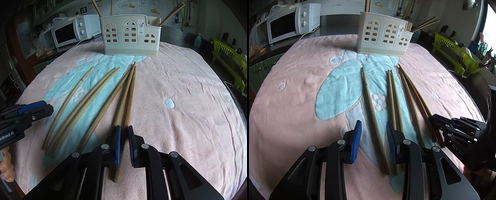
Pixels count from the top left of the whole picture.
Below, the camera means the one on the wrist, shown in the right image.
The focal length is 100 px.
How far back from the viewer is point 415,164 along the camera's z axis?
0.165ft

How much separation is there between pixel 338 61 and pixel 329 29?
594 millimetres

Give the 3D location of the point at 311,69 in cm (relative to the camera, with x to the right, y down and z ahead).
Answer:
(-16.0, -8.0, 21.5)

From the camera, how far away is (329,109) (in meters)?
0.159

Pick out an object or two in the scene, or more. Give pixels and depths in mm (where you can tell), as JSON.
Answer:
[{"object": "lime-green dish rack", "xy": [455, 53]}, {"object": "single chopstick", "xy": [373, 116], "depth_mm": 166}]

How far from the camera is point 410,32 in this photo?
27.2 centimetres

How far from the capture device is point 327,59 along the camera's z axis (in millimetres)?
253

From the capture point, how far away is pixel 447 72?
380mm

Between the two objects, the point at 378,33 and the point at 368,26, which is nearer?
the point at 368,26

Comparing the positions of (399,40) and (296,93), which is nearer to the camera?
(296,93)

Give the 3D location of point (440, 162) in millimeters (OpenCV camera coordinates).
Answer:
(47, 44, 46)

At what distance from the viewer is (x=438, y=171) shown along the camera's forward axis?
0.130ft

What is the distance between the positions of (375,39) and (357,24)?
0.795 m

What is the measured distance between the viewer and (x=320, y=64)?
23.3 cm

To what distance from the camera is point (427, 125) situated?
0.571 ft

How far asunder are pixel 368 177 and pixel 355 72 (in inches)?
8.68

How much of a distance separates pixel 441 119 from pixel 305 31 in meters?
0.863

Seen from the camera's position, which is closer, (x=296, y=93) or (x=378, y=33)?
(x=296, y=93)
